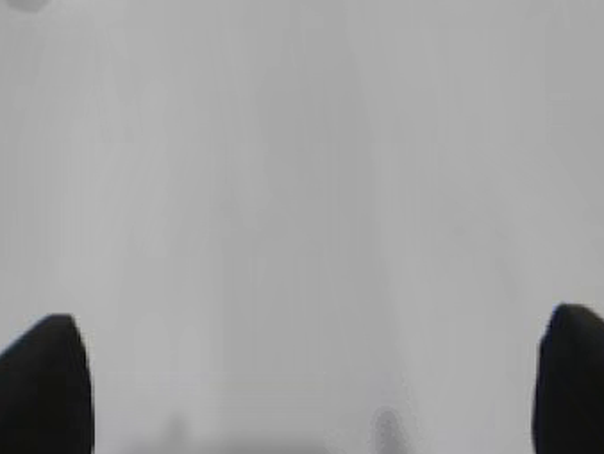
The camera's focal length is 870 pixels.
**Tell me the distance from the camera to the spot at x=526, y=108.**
34.2cm

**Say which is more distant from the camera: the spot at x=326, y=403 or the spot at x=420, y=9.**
The spot at x=420, y=9

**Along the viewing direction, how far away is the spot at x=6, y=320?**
29.9cm

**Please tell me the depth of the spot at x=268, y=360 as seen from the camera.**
28.7cm

